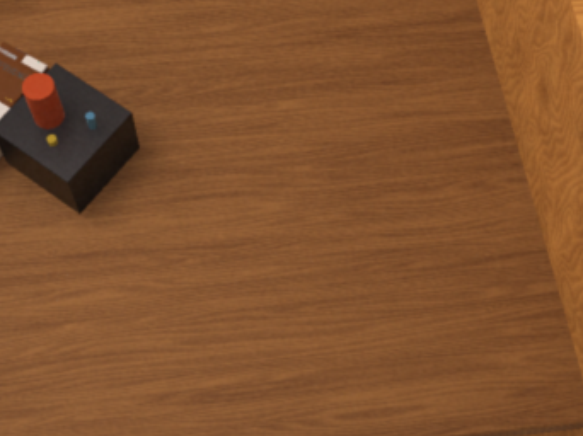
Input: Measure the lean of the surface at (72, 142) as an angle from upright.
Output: ~90 degrees.
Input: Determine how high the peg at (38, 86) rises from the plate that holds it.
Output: ~4.6 cm.
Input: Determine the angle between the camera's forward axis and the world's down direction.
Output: ~24 degrees.
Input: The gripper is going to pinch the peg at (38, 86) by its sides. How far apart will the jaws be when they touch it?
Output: ~2.5 cm.
